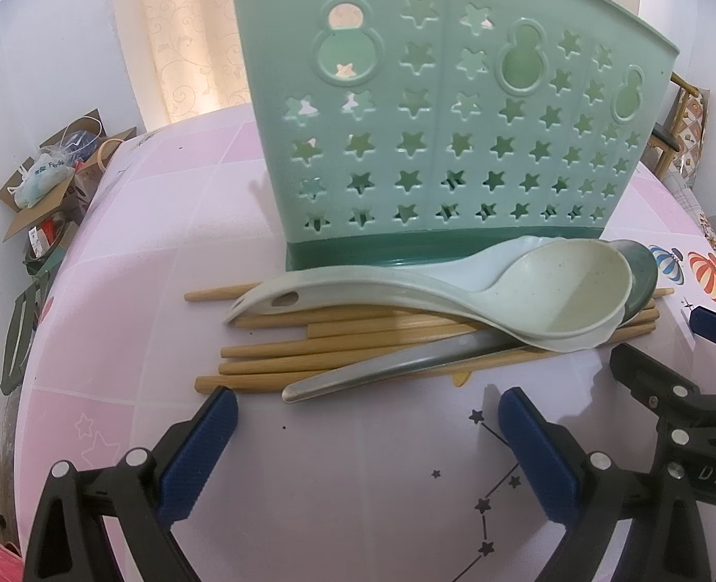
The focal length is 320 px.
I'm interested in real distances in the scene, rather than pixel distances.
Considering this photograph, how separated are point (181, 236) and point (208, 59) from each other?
1350 millimetres

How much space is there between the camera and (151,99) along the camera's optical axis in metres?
0.908

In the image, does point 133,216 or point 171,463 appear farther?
point 133,216

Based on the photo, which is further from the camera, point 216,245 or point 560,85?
point 216,245

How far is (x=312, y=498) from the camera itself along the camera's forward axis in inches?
3.97

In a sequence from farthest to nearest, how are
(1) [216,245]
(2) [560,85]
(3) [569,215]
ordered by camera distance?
(1) [216,245]
(3) [569,215]
(2) [560,85]

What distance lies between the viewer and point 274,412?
12.3 centimetres

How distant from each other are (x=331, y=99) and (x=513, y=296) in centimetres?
9.6

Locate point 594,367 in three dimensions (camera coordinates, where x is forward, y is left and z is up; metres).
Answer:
(0.126, -0.120, -0.037)

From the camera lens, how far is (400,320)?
131mm

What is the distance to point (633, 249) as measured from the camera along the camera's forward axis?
0.102 m

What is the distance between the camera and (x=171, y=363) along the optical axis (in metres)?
0.137

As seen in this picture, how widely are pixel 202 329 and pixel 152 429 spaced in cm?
5.8

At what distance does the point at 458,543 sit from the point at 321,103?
0.166m

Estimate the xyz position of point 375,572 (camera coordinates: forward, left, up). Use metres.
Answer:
(0.082, -0.006, -0.101)

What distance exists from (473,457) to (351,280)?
0.274 ft

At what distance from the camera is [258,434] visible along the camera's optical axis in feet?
0.383

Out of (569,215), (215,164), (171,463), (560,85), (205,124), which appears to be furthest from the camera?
(205,124)

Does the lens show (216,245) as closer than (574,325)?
No

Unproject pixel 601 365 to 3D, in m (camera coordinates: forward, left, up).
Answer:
(0.126, -0.125, -0.037)

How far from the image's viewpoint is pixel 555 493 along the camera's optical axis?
60mm

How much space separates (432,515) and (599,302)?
99 millimetres

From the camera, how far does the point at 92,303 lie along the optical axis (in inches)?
6.42
